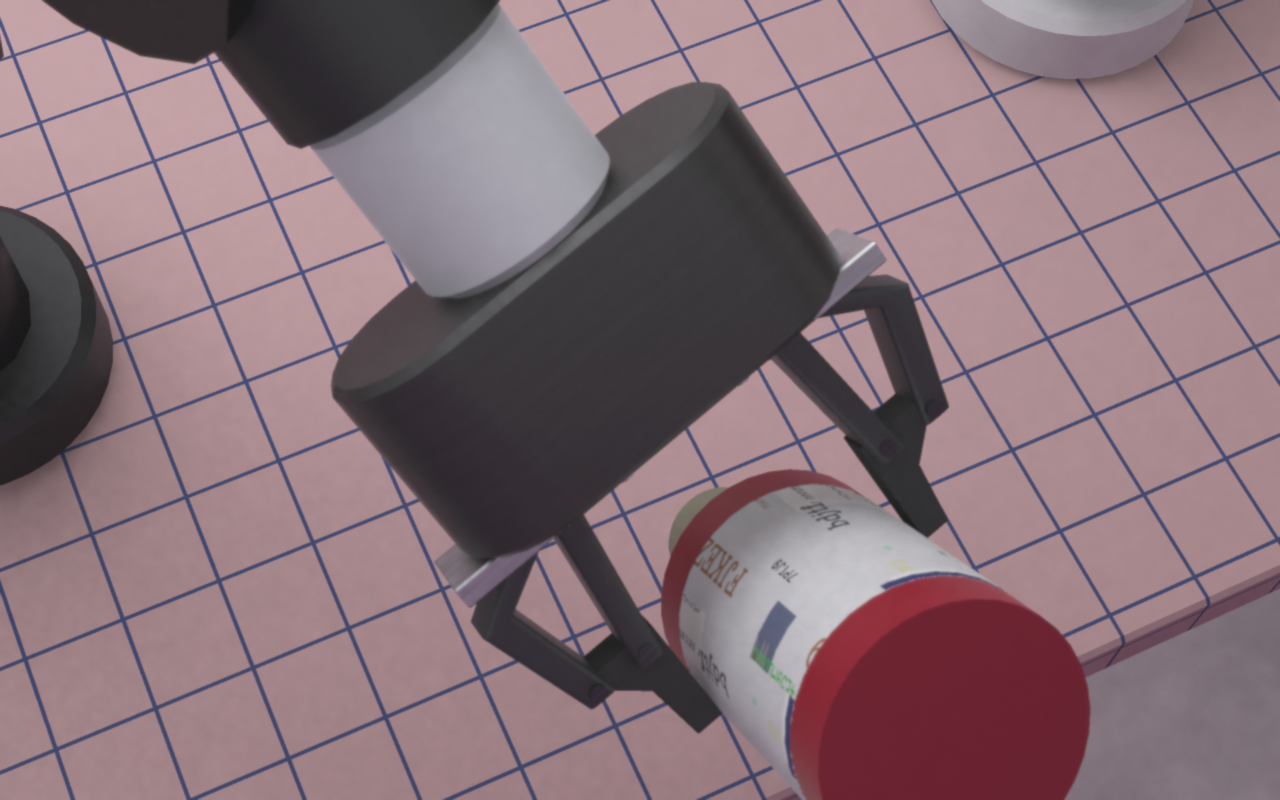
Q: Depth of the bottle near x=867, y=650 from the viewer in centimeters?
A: 41.6
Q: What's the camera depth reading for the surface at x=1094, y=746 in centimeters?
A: 137.5
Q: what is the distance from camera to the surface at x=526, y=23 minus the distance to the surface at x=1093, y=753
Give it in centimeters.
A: -60.3
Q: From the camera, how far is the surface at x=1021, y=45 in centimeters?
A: 74.7
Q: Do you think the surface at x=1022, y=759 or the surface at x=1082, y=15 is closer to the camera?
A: surface at x=1022, y=759
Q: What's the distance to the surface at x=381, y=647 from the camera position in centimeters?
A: 65.6
